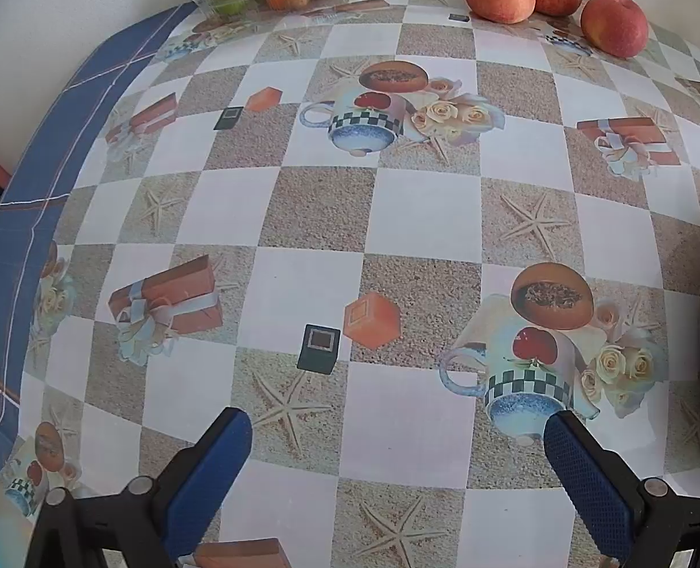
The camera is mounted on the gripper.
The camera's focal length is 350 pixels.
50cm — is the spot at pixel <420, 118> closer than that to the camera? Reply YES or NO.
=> YES
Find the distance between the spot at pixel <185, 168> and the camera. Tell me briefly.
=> Around 24.5cm.
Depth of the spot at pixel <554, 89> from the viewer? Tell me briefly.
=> 21.8cm.
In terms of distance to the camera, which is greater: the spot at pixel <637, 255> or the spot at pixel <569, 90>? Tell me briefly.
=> I think the spot at pixel <569, 90>.
